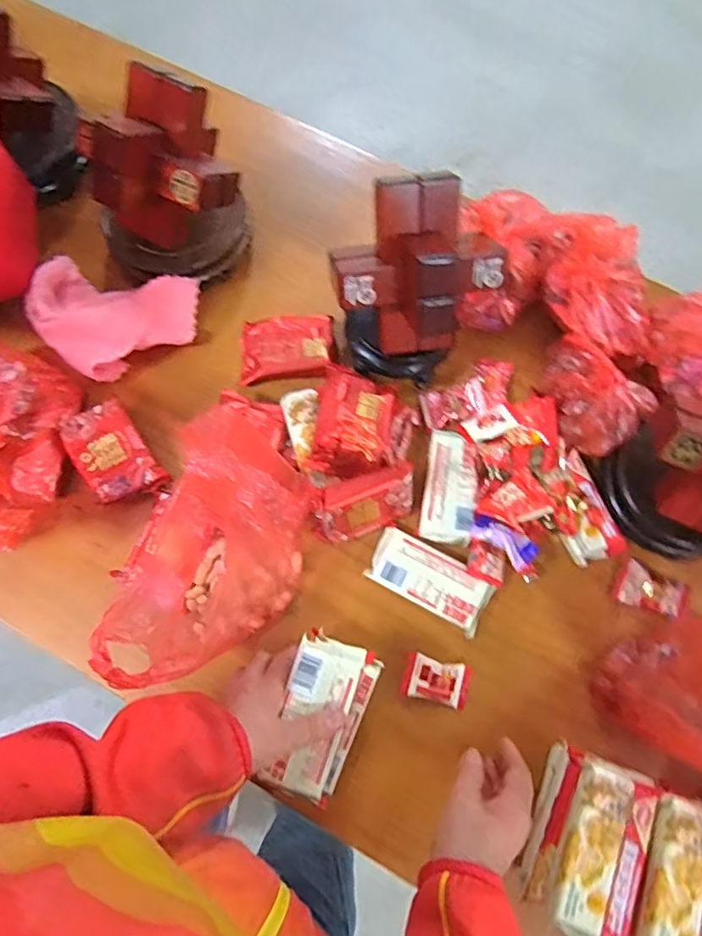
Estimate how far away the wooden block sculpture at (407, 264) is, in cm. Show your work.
Endpoints: (421, 173), (419, 382)
True size ≈ 23.3 cm
Apparent size = √((421 − 419)² + (382 − 173)²) = 209 px
Focal length ≈ 560 px
Depth = focal length × true size ÷ apparent size = 560 × 23.3 ÷ 209 = 62.4 cm
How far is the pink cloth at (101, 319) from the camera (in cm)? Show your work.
Endpoints: (25, 311), (197, 311)
True size ≈ 21.6 cm
Apparent size = 197 − 25 = 172 px
Depth = focal length × true size ÷ apparent size = 560 × 21.6 ÷ 172 = 70.3 cm
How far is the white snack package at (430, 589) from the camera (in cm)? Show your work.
Endpoints: (375, 547), (483, 611)
True size ≈ 14.1 cm
Apparent size = √((483 − 375)² + (611 − 547)²) = 126 px
Depth = focal length × true size ÷ apparent size = 560 × 14.1 ÷ 126 = 62.7 cm
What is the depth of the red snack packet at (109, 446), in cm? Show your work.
Endpoints: (94, 405), (155, 494)
True size ≈ 12.6 cm
Apparent size = √((155 − 94)² + (494 − 405)²) = 108 px
Depth = focal length × true size ÷ apparent size = 560 × 12.6 ÷ 108 = 65.3 cm
